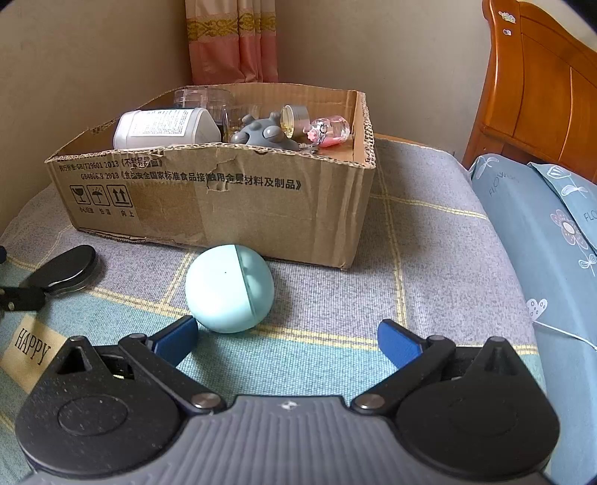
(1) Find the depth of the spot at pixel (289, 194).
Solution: Approximately 5.6 in
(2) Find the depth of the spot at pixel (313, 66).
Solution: Approximately 31.4 in
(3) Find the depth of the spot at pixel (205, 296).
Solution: Approximately 5.4 in
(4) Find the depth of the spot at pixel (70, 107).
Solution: Approximately 12.3 in
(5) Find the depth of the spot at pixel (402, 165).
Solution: Approximately 11.8 in
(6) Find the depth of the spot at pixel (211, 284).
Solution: Approximately 5.5 in
